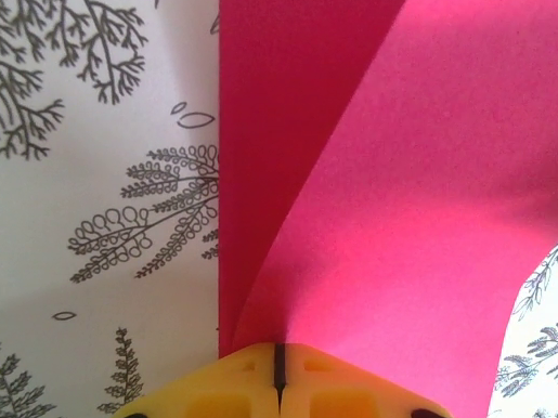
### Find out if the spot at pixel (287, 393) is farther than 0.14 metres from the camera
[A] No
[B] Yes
[A]

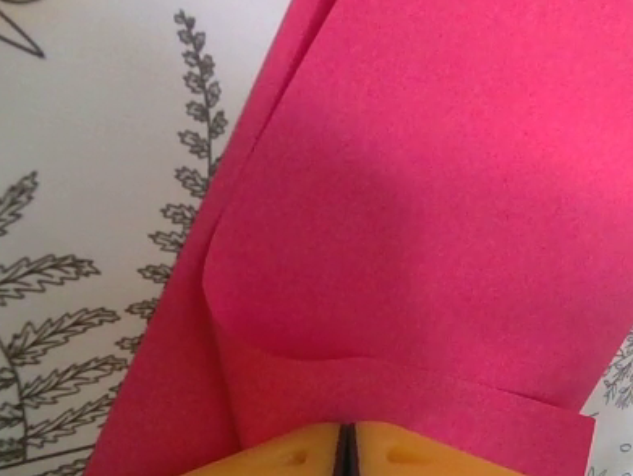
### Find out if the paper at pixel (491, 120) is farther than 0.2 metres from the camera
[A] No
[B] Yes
[A]

